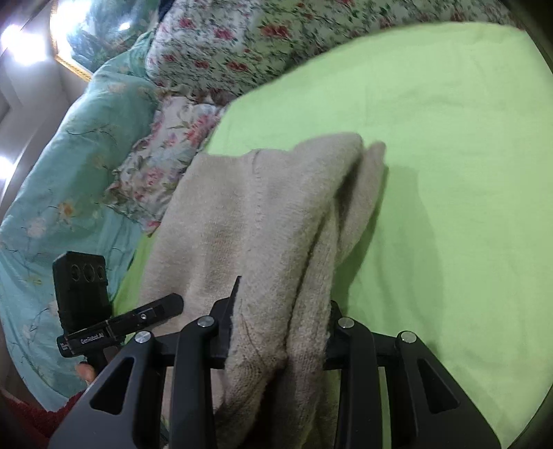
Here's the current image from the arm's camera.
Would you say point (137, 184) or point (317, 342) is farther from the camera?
Point (137, 184).
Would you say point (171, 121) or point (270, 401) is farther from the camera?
Point (171, 121).
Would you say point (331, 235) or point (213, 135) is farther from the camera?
Point (213, 135).
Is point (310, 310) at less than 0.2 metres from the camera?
yes
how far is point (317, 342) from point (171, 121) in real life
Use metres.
It comes to 0.62 metres.
